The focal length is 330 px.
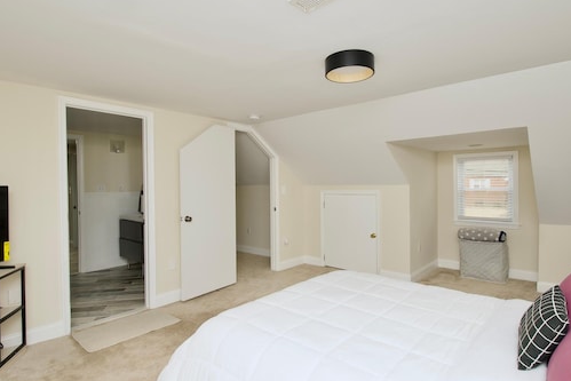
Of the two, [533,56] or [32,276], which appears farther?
[32,276]

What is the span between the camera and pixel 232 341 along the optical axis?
1.69 metres

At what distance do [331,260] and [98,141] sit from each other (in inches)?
160

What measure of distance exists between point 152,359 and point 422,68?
3025 mm

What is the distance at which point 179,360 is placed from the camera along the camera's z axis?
1.86 m

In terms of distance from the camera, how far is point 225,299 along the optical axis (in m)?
3.92

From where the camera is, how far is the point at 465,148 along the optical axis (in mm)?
4490

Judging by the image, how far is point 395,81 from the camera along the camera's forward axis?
278cm

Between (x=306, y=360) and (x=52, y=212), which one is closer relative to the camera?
(x=306, y=360)

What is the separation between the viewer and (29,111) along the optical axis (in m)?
2.89

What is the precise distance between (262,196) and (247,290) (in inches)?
85.7

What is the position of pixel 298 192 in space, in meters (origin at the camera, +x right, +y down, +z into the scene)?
(0.21, 0.03, 5.42)

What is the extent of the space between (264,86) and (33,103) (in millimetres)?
2014

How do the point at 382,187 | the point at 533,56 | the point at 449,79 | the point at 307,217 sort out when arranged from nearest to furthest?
the point at 533,56
the point at 449,79
the point at 382,187
the point at 307,217

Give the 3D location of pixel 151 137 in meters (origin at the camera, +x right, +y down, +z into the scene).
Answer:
(-1.46, -0.58, 3.65)

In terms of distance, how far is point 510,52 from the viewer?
7.04ft

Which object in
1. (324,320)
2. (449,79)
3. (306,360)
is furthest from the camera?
(449,79)

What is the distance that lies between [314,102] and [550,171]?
245 centimetres

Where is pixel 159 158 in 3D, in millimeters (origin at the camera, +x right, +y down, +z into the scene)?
(-1403, -364, 3729)

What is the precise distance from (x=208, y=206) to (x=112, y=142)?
7.82 ft

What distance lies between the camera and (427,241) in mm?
4818

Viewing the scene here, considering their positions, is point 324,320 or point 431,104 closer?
point 324,320

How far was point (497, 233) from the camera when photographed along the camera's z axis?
423 cm
